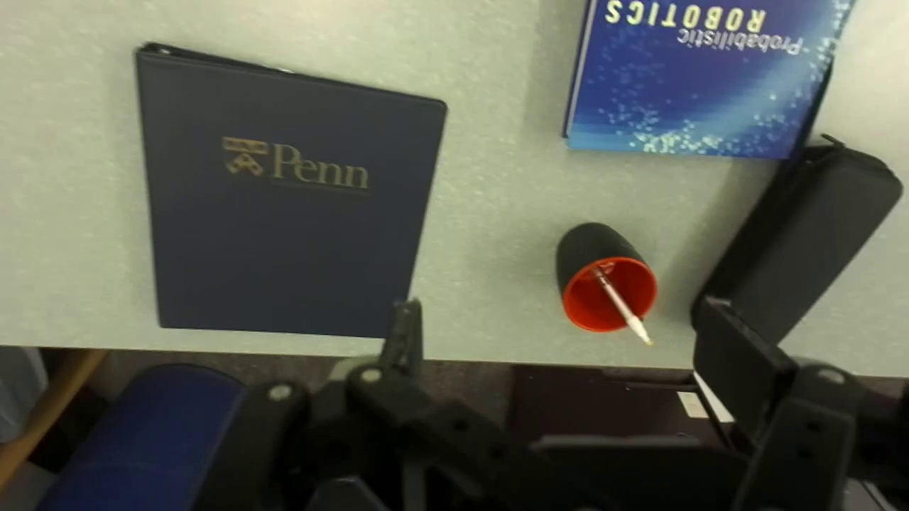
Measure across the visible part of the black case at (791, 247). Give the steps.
Physical size ≈ 10.1 cm
Edge pixels: (751, 216), (833, 279)
Size in pixels = √((833 - 751)² + (279 - 216)²) = 103 px
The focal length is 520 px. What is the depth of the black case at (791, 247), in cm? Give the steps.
Distance = focal length · physical size / size in pixels = 520 · 10.1 / 103 = 51.0 cm
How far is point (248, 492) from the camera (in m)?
0.082
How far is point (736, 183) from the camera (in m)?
0.534
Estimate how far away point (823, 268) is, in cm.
52.0
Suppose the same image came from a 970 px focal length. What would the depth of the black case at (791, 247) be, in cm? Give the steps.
Distance = focal length · physical size / size in pixels = 970 · 10.1 / 103 = 95.1 cm
